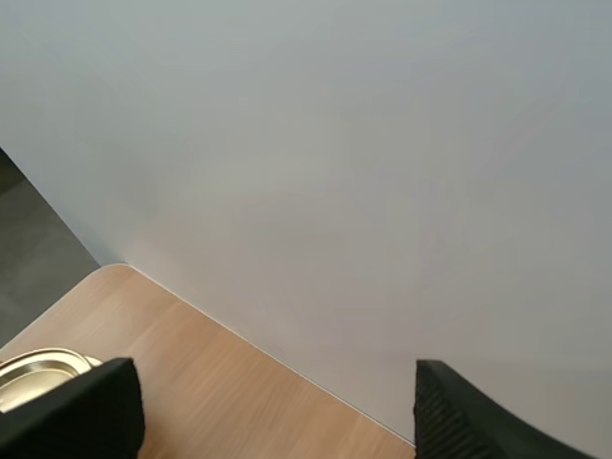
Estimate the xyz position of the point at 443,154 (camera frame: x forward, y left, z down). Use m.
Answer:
(0.198, -0.056, -0.030)

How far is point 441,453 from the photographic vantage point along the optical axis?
9.3cm

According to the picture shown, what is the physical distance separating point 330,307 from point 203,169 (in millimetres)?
132

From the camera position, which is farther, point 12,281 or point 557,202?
point 12,281

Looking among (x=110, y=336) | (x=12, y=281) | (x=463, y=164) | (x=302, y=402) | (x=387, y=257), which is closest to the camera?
(x=463, y=164)

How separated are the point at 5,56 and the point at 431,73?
0.390 metres

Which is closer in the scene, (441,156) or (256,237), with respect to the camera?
(441,156)

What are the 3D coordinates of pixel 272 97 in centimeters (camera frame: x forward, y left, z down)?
(24.2, 1.6, -6.3)

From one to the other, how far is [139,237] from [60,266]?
1.396 m

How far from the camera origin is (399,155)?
0.214 meters

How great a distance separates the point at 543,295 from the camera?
213 millimetres

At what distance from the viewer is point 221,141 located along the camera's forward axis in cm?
29.9

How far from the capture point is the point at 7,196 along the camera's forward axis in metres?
2.136

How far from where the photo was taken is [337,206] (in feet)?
0.881

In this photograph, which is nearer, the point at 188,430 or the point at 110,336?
the point at 188,430

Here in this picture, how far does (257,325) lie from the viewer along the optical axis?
1.662ft

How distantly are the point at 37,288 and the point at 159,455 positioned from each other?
56.59 inches

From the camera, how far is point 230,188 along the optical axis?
333 millimetres

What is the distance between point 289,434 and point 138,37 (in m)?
0.383

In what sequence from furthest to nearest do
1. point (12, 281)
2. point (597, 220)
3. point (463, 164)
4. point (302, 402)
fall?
point (12, 281) > point (302, 402) > point (463, 164) > point (597, 220)

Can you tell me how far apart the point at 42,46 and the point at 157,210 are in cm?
15.5

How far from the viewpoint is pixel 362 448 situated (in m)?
0.467

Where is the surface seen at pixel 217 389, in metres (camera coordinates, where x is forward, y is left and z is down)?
(0.538, 0.095, 0.174)
